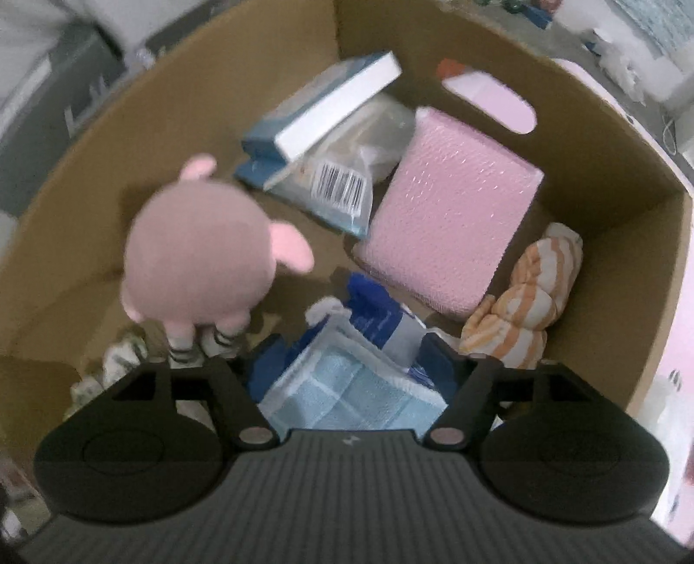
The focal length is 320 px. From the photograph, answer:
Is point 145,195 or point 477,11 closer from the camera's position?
point 145,195

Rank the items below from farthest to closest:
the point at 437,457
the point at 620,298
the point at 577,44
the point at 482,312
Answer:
the point at 577,44 > the point at 482,312 > the point at 620,298 > the point at 437,457

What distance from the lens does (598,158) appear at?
15.1 cm

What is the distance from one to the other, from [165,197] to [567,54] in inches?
59.31

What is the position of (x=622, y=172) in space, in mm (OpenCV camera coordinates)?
(166, -65, 141)

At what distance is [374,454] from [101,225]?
213 mm

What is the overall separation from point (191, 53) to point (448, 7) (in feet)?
0.549

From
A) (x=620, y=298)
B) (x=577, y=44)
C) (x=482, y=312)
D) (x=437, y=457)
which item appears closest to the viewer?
(x=437, y=457)

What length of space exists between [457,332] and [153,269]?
0.609 feet

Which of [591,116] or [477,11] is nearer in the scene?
[591,116]

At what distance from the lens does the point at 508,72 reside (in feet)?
0.522

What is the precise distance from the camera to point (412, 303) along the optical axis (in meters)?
0.208

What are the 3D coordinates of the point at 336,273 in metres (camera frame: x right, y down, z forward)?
(-0.012, -0.002, 0.215)

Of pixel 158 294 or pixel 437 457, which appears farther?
pixel 158 294

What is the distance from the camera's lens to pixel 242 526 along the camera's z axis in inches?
1.36

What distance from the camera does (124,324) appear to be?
212 mm

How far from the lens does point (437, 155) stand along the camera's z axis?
6.88 inches

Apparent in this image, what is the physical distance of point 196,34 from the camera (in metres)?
0.142

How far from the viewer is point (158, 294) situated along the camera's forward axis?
0.148 m

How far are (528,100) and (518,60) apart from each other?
2.8 centimetres

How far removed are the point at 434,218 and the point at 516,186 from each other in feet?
0.176

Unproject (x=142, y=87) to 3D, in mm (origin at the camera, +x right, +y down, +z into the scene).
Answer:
(-124, -111, 135)

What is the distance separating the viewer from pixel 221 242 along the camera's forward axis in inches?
5.96
